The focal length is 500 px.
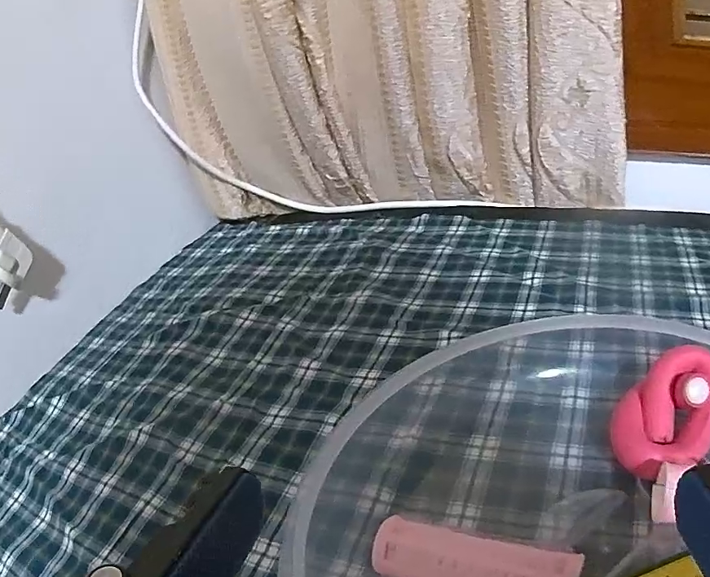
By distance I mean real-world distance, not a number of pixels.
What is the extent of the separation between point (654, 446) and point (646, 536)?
0.122ft

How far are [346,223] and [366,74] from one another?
14.5 centimetres

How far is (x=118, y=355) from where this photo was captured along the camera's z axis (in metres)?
0.363

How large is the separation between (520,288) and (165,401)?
24.3 cm

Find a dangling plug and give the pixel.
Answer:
[6,261]

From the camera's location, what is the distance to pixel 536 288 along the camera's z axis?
1.047 feet

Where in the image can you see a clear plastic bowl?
[340, 485]

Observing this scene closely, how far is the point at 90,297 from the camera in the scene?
428 millimetres

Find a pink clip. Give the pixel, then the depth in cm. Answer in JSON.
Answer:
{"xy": [670, 416], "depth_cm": 17.3}

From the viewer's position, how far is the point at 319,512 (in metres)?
0.173

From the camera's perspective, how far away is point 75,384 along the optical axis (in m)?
0.344

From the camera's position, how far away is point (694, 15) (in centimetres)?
35.2

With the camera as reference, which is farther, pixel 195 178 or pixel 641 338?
pixel 195 178

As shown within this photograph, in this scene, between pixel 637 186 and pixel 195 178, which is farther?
pixel 195 178

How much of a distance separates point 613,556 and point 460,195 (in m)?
0.366

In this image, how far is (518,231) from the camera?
40.1 centimetres

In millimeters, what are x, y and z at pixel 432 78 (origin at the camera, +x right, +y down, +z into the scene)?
(56, -172, 383)

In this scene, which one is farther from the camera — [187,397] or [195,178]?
[195,178]

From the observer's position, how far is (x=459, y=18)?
1.138ft

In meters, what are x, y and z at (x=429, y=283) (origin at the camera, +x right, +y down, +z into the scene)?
(0.053, -0.004, 0.355)
